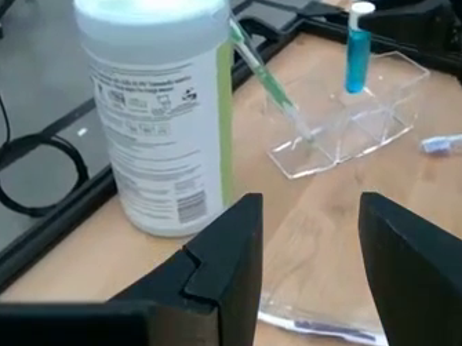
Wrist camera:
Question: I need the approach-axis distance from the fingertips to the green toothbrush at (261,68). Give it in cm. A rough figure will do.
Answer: 32 centimeters

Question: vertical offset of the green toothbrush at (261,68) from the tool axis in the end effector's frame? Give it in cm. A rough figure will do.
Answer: 3 centimeters down

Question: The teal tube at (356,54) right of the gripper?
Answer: yes

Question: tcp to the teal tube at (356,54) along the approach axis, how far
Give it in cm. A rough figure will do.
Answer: 34 centimeters

